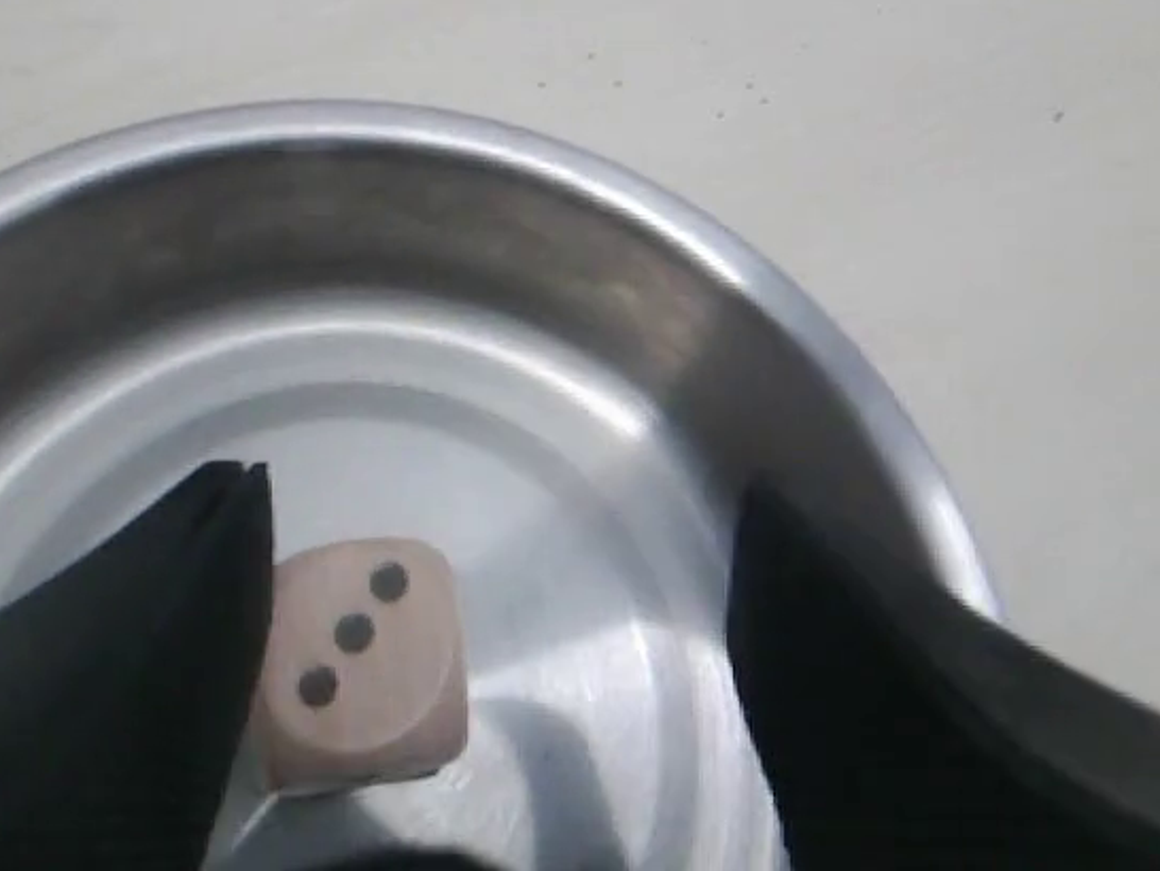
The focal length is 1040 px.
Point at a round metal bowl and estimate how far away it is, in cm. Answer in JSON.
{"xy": [481, 345], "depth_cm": 20.0}
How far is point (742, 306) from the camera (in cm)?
16.8
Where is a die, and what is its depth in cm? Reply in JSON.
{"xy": [362, 695], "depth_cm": 13.8}
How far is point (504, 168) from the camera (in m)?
0.18
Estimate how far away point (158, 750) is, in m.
0.09
